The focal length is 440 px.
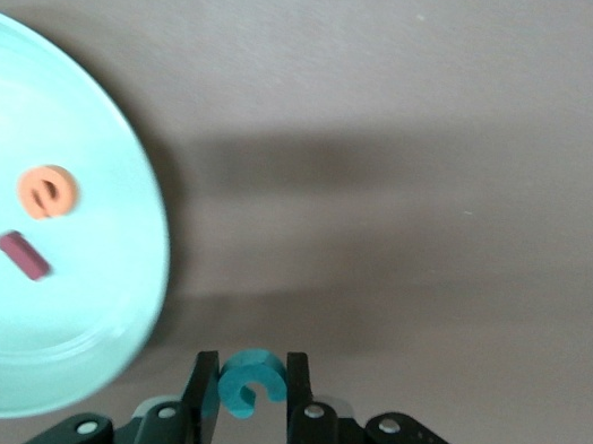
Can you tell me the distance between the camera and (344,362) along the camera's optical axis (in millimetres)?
235

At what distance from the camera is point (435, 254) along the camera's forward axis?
218 millimetres

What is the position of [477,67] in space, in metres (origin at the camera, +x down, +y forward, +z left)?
(-0.068, 0.194, -0.079)

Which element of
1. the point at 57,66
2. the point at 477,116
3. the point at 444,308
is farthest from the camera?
the point at 444,308

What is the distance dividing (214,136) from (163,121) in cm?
2.4

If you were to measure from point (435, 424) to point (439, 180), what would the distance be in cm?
13.7

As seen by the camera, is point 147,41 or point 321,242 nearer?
point 147,41

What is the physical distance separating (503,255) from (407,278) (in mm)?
47

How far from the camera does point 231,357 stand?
15.4 cm

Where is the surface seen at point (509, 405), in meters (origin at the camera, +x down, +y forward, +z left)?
(0.099, 0.243, -0.115)

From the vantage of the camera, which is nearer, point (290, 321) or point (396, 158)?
point (396, 158)

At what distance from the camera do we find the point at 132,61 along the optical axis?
7.55 inches

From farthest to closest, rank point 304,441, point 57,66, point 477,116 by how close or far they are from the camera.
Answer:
point 477,116, point 57,66, point 304,441

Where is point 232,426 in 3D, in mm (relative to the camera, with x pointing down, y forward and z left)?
(115, 247, 36)

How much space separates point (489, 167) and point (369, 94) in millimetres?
66

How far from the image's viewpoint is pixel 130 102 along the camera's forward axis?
0.20 m

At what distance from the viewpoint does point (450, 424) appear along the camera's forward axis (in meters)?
0.25

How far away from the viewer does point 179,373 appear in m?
0.24

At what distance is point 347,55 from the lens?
0.630 ft

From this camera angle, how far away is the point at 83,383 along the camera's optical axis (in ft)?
0.70

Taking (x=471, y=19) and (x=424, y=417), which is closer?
(x=471, y=19)

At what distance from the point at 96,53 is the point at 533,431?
0.30 m

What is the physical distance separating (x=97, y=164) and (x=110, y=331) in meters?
0.08
